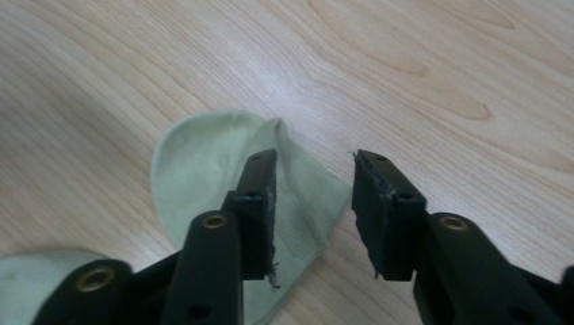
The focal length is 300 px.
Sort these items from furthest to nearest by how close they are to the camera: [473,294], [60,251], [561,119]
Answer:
[561,119], [60,251], [473,294]

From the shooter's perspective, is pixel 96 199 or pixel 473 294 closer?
pixel 473 294

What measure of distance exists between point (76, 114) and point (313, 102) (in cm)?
13.1

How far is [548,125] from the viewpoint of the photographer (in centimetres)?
16.2

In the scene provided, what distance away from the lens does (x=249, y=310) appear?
12.5 centimetres

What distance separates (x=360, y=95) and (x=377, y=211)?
10.2 cm

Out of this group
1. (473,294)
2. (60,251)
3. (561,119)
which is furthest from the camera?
(561,119)

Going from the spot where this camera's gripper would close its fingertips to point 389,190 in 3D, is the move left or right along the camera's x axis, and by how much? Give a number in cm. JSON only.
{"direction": "right", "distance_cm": 1.7}

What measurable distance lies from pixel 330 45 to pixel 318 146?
0.065 metres

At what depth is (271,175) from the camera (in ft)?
0.278

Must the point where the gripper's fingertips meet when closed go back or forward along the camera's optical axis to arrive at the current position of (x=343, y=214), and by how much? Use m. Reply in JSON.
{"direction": "forward", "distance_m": 0.029}

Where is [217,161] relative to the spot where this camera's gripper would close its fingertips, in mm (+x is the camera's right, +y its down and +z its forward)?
(-44, -7, 37)

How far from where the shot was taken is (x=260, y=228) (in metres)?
0.072

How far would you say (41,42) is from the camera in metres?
0.174

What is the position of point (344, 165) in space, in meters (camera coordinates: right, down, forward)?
(0.030, 0.002, 0.155)

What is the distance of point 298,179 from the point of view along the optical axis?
14.6 centimetres

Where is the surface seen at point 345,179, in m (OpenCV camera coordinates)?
(0.030, 0.009, 0.150)

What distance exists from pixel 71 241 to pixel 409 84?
0.196 meters

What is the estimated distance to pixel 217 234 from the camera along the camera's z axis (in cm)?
6.5

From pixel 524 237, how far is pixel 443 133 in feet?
0.211

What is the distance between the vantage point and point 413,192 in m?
0.073

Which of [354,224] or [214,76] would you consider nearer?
[354,224]

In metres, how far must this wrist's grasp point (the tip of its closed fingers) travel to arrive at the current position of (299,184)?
0.032

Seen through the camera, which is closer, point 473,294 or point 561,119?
point 473,294

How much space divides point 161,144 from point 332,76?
101mm

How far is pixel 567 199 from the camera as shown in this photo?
151mm

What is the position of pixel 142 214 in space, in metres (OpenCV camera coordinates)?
(-0.072, 0.026, 0.146)
